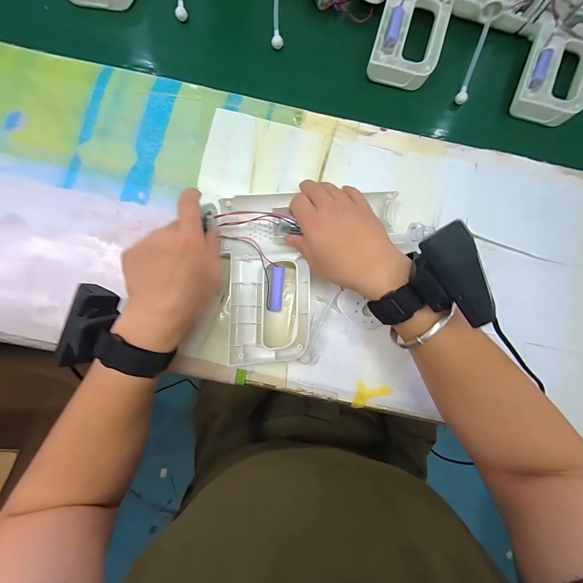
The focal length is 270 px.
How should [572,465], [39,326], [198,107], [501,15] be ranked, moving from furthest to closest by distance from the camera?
[501,15], [198,107], [39,326], [572,465]

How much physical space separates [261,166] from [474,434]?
1.139 ft

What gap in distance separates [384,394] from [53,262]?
0.41 meters

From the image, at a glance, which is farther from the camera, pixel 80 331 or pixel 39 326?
pixel 39 326

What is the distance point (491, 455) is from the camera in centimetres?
21.3

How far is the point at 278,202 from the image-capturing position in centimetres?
31.1

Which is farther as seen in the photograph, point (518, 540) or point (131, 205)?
point (131, 205)

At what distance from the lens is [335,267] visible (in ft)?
0.77

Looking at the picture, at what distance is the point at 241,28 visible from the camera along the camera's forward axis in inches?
14.28

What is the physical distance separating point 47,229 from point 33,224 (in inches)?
0.61

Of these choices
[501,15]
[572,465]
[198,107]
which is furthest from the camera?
[501,15]

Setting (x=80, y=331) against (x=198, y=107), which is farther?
(x=198, y=107)

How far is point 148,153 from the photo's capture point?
32.3 centimetres

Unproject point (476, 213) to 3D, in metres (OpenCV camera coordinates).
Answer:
(0.236, -0.100, 0.338)

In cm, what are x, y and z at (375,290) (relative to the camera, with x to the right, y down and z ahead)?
(6.9, -0.1, 21.7)

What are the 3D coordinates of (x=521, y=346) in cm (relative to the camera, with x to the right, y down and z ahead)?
(32.7, 7.8, 37.8)

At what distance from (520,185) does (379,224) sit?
0.24m

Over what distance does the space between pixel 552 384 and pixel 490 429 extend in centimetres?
23.7

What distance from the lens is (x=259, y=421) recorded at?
35.9cm

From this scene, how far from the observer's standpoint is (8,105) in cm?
32.0

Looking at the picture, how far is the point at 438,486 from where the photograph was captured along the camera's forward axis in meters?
0.47

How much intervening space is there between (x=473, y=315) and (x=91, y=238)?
39.0 cm

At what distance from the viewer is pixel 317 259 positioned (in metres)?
0.25
